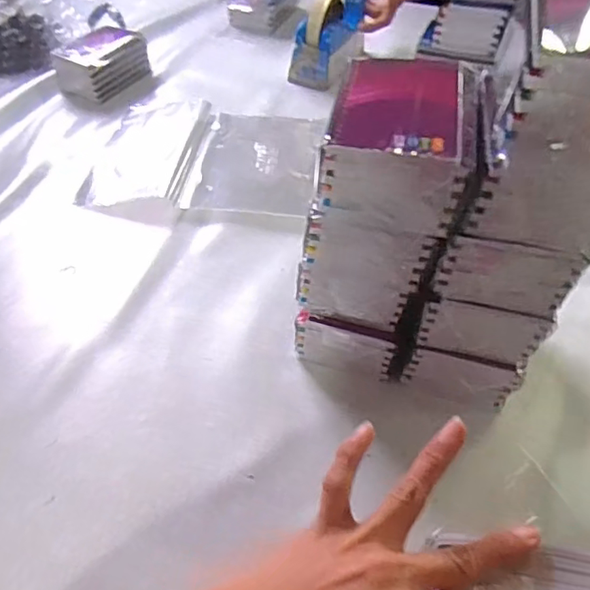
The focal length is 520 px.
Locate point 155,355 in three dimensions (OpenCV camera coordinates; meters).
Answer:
(-0.140, 0.061, 0.496)

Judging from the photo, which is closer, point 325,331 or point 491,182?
point 491,182

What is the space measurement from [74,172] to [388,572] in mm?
647

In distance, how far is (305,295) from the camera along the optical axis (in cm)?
46.6

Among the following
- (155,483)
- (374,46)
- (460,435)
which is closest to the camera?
(460,435)

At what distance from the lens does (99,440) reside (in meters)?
0.42

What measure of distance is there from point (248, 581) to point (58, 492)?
234 mm

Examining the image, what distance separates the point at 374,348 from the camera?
46.9 cm

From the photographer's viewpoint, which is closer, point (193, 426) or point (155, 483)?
point (155, 483)

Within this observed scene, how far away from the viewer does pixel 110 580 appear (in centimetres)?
34.5

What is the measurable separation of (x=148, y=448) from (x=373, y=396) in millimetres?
211

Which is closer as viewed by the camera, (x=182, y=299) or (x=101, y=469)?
(x=101, y=469)

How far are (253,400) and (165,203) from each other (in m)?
0.31

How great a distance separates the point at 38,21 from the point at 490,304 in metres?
0.83

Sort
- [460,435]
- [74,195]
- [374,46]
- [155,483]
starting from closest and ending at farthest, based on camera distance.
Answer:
[460,435] → [155,483] → [74,195] → [374,46]

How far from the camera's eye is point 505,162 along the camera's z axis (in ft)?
1.14

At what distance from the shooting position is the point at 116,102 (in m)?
0.85

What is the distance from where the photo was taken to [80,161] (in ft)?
2.34

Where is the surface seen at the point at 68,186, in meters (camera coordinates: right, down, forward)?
(-0.297, -0.139, 0.668)

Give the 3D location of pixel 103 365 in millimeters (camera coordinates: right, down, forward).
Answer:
(-187, 68, 479)

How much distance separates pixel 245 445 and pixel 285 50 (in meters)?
0.75

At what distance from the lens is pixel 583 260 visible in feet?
1.24

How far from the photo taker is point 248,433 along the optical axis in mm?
449
